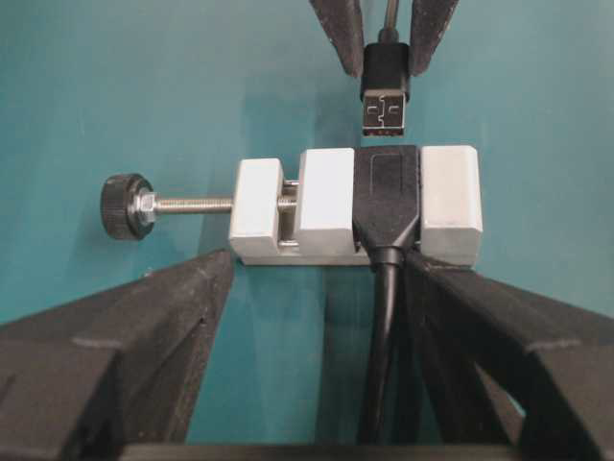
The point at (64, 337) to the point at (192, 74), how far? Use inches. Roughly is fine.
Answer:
It comes to 6 inches.
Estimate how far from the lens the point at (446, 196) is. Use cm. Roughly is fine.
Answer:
Estimated at 14 centimeters.
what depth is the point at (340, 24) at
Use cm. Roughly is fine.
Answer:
Estimated at 14 centimeters.
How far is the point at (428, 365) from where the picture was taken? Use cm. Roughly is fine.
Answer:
The point at (428, 365) sits about 14 centimeters away.
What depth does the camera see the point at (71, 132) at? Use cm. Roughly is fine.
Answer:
Maybe 20 centimeters.
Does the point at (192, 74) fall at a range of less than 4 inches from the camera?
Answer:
No
